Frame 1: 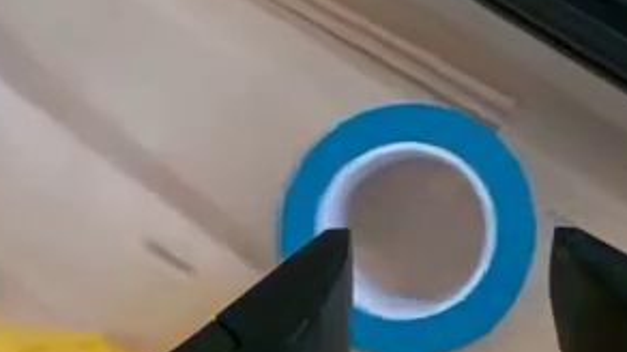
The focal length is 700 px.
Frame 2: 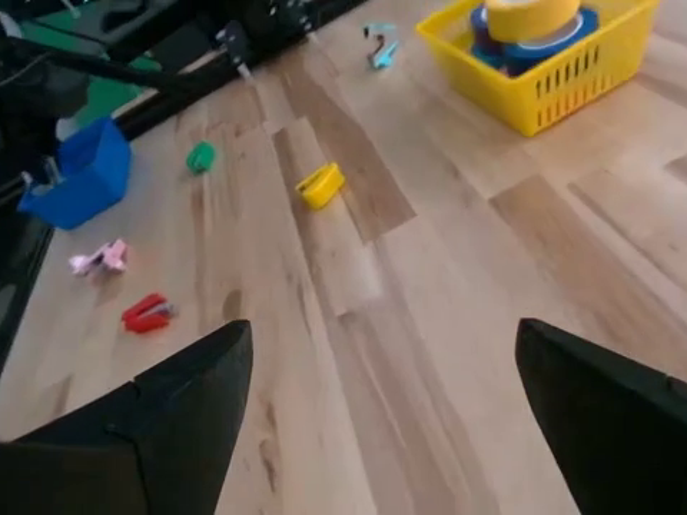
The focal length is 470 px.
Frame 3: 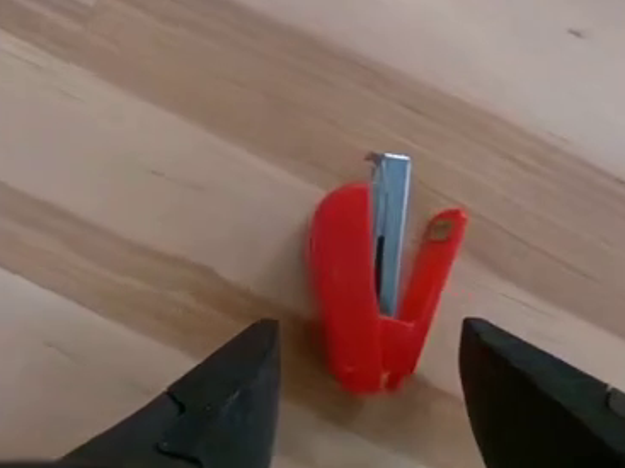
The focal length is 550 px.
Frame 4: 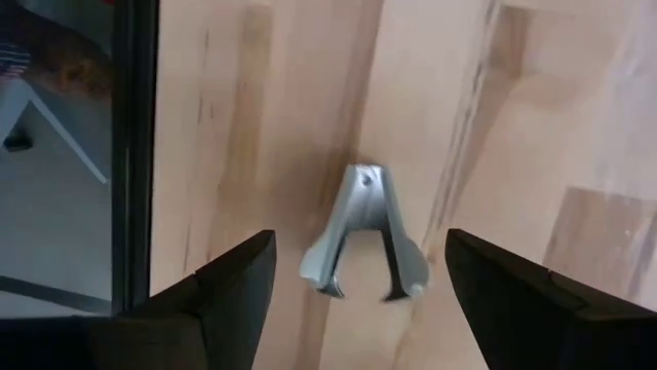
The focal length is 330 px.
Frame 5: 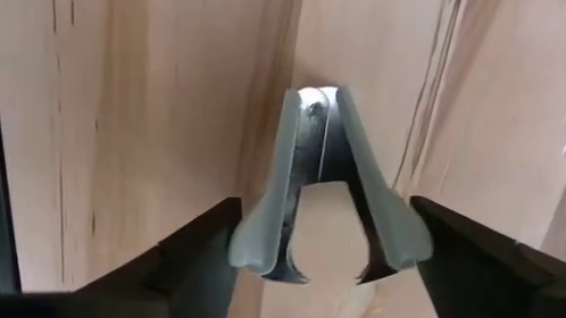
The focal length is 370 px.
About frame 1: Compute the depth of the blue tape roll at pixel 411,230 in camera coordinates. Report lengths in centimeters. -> 18.6
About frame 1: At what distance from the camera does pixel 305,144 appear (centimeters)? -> 19.4
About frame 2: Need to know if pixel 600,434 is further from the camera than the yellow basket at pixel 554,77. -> No
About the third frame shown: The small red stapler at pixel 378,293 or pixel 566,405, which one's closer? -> pixel 566,405
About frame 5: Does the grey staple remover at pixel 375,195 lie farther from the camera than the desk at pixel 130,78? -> No
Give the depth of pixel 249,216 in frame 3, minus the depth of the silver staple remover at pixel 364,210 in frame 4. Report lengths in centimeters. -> -2.0
